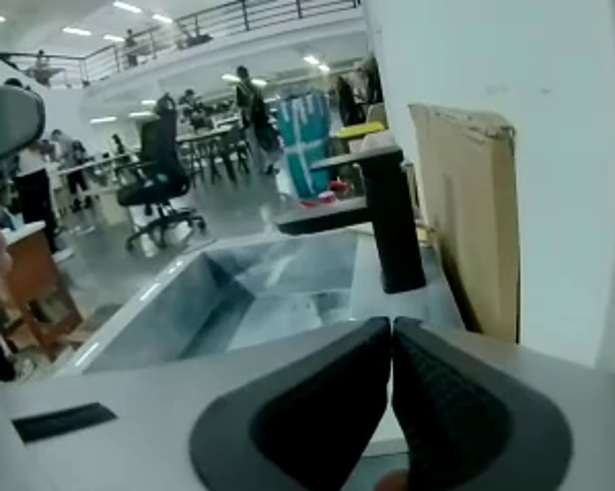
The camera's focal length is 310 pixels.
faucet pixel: [391, 216]
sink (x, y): [233, 290]
